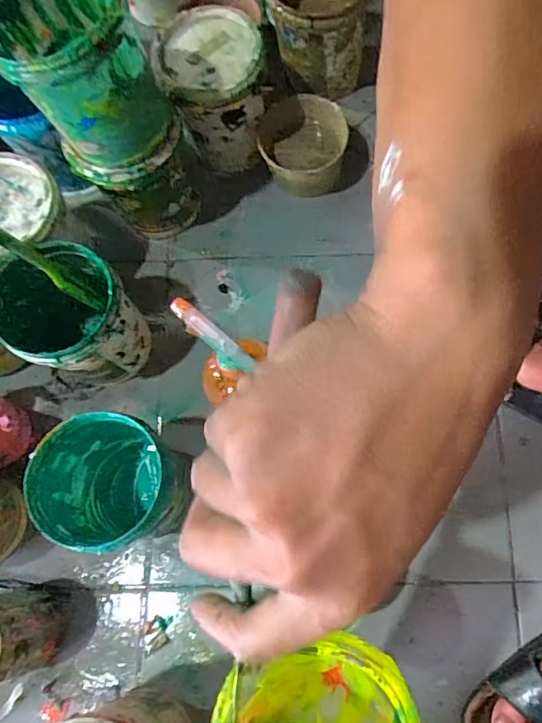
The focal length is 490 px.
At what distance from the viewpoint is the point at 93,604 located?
1.752ft

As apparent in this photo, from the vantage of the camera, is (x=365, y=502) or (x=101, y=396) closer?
(x=365, y=502)

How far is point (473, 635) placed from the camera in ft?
1.519

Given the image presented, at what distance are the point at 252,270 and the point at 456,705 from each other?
0.541 meters

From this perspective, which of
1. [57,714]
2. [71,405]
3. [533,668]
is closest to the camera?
[533,668]

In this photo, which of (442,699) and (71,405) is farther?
(71,405)

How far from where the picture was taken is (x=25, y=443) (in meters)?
0.567

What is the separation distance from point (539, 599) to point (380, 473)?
470mm

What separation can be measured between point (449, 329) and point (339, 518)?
2.46 inches

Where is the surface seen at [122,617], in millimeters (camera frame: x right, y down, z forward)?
(-159, 282, 525)

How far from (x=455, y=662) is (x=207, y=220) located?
0.556 metres

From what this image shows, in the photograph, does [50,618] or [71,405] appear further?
[71,405]

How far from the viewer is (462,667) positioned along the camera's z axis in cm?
45.2

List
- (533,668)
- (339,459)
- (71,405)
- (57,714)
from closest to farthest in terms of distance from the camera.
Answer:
(339,459)
(533,668)
(57,714)
(71,405)

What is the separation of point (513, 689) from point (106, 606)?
43.3cm

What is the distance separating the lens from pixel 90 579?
1.794ft

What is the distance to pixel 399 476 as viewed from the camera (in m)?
0.134

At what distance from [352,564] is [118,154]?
49.4 cm

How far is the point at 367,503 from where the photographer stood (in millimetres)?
133

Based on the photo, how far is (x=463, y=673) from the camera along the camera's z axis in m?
0.449

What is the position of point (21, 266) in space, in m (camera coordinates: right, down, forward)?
(-0.252, -0.092, 0.556)

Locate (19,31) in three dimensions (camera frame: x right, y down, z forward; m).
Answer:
(-0.225, -0.298, 0.523)

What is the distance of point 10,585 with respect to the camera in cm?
54.7
